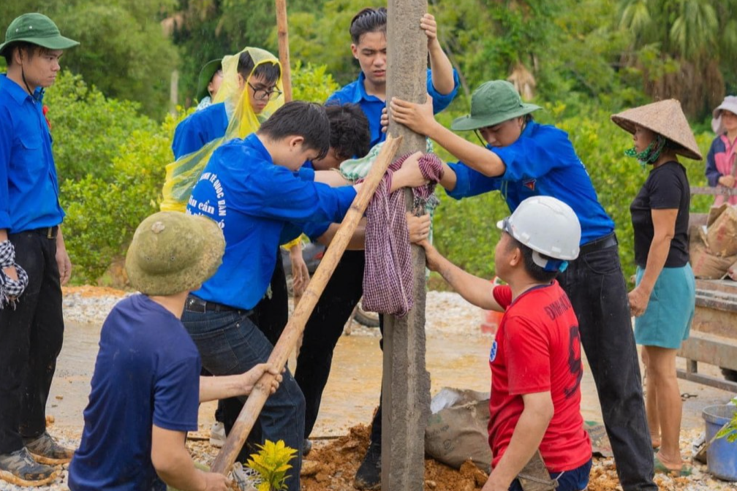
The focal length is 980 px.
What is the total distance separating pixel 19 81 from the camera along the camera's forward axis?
491 cm

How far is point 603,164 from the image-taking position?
12903mm

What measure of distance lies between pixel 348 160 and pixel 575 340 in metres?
1.44

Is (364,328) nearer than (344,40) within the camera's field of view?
Yes

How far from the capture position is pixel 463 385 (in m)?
8.05

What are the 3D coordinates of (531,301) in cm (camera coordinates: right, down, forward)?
(59, 20, 354)

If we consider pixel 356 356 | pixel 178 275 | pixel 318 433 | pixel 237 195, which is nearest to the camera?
pixel 178 275

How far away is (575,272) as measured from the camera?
4.67 m

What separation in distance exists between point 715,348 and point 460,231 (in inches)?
271

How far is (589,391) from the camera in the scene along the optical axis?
8.02 meters

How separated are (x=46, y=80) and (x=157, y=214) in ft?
7.32

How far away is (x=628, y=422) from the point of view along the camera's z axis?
183 inches

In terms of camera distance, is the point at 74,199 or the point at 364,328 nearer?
the point at 364,328

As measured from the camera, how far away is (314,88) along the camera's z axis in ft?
37.8

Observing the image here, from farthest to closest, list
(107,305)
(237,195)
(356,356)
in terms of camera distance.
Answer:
(107,305)
(356,356)
(237,195)

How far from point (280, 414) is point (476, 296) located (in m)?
0.95

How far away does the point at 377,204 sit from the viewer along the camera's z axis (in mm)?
4098

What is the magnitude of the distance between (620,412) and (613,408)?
0.12ft

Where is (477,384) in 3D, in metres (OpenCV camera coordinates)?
(0.89, 1.14, 8.06)

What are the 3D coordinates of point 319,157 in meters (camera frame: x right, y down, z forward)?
(-0.21, -0.37, 4.16)

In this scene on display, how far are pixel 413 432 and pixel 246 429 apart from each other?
4.20 feet

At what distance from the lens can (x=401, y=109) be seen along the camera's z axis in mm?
4196
